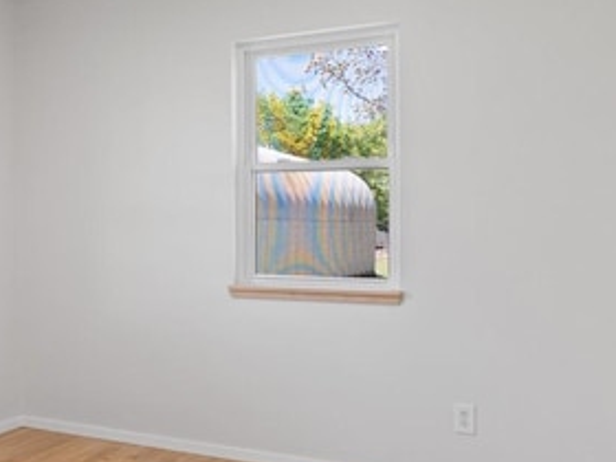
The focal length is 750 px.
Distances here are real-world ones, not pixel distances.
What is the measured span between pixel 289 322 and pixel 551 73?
5.18ft

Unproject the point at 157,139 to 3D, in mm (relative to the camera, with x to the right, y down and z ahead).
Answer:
(-812, -490, 3924)

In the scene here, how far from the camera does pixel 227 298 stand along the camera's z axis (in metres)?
3.80

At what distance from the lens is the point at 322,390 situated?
3.64 m

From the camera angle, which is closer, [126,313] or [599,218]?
[599,218]

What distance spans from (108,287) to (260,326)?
0.92 metres

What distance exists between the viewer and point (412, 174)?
3.52 meters

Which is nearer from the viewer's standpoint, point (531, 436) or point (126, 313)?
point (531, 436)

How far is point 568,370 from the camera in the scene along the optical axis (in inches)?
130

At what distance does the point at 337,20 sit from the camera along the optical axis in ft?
11.9

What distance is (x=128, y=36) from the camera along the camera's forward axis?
3.97 meters

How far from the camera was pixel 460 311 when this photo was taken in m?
3.44

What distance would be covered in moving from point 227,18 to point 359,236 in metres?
1.28

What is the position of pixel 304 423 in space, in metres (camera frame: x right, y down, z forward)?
(-0.03, 0.93, 3.66)

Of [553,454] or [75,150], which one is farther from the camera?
[75,150]

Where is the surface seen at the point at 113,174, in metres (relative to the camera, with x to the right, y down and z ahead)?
(-1.08, -0.31, 4.01)

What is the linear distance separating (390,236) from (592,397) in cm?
104

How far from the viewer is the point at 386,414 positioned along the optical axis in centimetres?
354

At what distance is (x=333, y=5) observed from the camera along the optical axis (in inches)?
143

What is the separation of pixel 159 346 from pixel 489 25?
7.29 feet

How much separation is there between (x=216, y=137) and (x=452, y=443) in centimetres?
182
